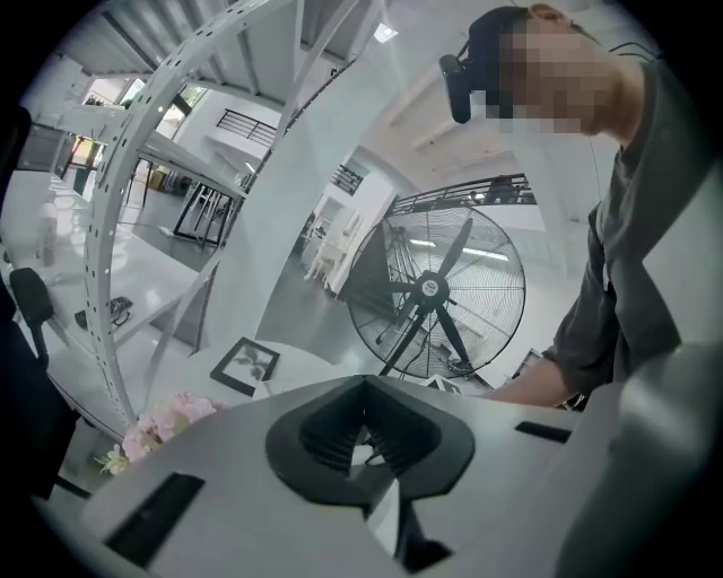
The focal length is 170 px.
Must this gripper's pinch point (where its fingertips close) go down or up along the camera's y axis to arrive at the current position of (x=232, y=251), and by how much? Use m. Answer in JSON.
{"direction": "up", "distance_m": 0.186}

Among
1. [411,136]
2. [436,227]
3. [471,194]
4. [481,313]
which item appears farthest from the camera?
[411,136]

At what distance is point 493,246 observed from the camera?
1.886ft

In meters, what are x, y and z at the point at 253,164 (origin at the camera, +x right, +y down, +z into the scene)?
(-3.375, -3.940, 4.107)

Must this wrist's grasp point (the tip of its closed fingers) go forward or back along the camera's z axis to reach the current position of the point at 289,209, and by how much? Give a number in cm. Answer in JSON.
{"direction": "forward", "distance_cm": 42.7}

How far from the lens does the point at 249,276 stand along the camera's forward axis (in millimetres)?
558

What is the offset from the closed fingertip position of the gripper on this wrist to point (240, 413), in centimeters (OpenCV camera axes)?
(-5.9, -0.1, -5.7)

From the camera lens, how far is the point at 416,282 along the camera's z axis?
2.305ft

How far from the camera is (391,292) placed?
2.486 feet

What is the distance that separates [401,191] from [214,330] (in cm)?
655.1

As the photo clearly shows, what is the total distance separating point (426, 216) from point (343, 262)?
2180mm

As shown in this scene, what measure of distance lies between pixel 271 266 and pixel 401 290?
1.768 ft

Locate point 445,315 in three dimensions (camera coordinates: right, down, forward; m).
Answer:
(0.353, 0.110, 0.664)

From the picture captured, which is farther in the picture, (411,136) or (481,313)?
(411,136)

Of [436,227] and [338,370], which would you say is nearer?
[338,370]

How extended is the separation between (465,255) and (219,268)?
37.06 inches

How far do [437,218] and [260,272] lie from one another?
2.470 feet

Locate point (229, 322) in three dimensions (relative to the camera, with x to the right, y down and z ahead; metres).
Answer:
(-0.528, 0.134, 0.581)

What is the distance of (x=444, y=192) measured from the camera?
3.79 metres

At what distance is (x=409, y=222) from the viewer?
728mm

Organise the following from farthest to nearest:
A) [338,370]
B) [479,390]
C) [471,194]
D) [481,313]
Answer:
1. [471,194]
2. [479,390]
3. [481,313]
4. [338,370]

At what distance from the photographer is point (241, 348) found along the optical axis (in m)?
0.36

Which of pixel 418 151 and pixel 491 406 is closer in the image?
pixel 491 406

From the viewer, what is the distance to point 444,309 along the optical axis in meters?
0.67

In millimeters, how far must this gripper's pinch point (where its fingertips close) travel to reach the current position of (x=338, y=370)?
436

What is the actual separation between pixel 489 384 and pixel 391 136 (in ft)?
23.07

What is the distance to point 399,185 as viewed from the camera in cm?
545.0
